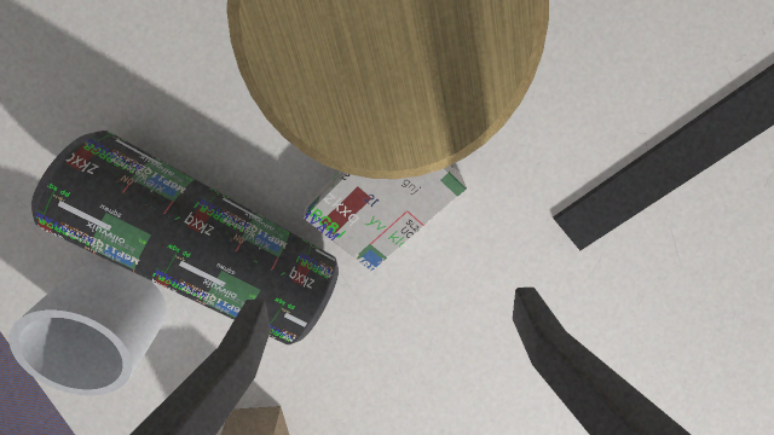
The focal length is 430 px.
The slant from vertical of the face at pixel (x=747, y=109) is 90°.
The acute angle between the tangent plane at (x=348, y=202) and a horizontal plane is 0°.
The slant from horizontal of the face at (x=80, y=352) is 89°.
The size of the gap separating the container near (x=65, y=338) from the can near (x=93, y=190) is 3 centimetres.
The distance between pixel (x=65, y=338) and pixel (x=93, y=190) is 13 centimetres.
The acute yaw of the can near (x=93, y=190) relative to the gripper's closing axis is 37°.
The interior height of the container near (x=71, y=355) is 4 centimetres.
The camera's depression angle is 62°.
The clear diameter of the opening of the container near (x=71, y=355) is 5 centimetres.
